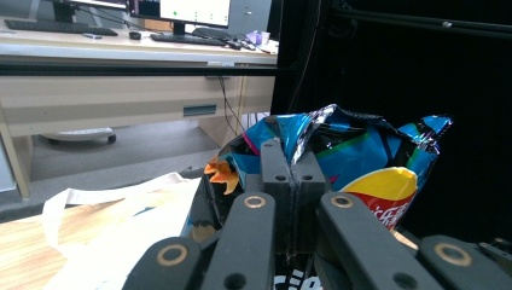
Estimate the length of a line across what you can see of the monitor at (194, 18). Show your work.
Physical span: about 57.2 cm
Edge pixels: (135, 18), (228, 18)
Span in pixels = 228 - 135 = 93 px
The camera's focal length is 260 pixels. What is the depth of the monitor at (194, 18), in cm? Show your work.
Depth = focal length * physical span / span in pixels = 260 * 57.2 / 93 = 159.9 cm
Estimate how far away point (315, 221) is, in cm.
8.2
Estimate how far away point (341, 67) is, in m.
1.38
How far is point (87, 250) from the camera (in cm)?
31.0
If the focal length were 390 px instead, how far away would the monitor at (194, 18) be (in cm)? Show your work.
Depth = focal length * physical span / span in pixels = 390 * 57.2 / 93 = 239.9 cm
